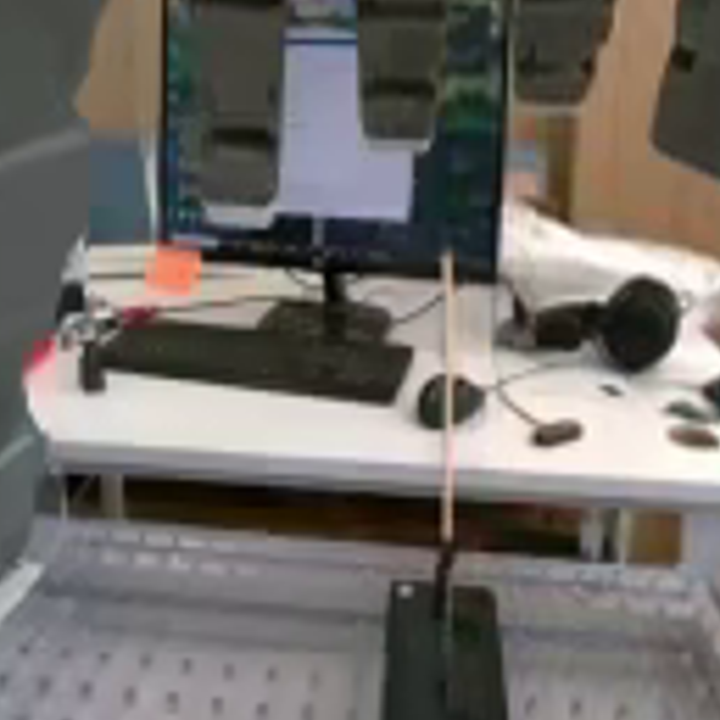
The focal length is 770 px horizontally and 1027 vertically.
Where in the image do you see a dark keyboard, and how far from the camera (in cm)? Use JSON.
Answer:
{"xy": [253, 354], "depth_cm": 107.8}

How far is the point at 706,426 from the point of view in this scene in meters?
0.946

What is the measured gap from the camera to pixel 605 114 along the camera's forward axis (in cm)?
255.0

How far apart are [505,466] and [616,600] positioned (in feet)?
1.114

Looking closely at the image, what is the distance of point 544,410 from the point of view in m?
0.974

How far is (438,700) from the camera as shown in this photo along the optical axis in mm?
410

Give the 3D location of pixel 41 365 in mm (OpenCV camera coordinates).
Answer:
(-444, 6, 1068)

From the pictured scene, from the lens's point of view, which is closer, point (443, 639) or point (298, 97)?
point (443, 639)

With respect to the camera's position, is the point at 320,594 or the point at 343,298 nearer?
the point at 320,594

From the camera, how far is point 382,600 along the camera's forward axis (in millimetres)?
500

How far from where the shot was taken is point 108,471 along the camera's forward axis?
0.875 metres

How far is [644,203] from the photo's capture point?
8.481 ft

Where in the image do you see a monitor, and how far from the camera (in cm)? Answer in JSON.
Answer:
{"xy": [320, 125], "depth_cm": 116.3}

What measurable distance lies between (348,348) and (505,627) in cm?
65.5

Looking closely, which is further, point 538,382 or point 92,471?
point 538,382

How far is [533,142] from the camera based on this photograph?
109.35 inches

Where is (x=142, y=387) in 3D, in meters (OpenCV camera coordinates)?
(-0.287, 0.028, 1.012)

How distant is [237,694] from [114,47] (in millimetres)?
2706

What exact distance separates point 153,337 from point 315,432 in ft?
1.130
